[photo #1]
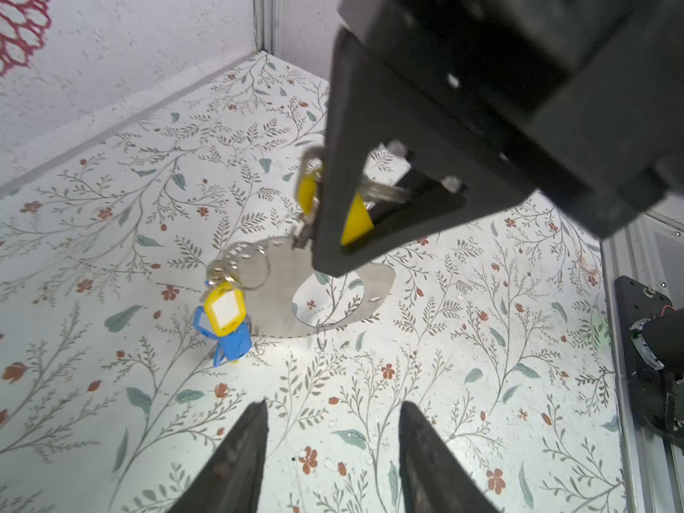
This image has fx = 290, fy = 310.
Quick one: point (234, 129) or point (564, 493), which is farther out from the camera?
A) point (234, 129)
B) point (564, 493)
A
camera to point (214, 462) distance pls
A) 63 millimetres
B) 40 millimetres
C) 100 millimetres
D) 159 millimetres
A
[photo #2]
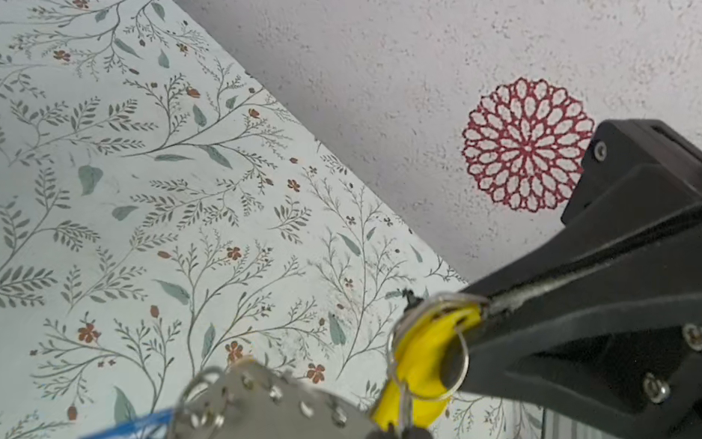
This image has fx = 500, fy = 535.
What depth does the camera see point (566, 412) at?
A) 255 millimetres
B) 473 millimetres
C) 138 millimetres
C
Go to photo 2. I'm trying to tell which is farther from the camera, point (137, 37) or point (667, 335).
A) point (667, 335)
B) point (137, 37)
B
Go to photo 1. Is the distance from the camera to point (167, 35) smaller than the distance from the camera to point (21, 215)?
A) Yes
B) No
B
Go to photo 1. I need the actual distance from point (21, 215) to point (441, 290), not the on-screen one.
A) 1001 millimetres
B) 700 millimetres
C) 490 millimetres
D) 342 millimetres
C
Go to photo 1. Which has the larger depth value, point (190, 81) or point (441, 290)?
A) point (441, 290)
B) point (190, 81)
B
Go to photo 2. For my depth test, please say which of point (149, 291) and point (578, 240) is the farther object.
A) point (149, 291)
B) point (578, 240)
A
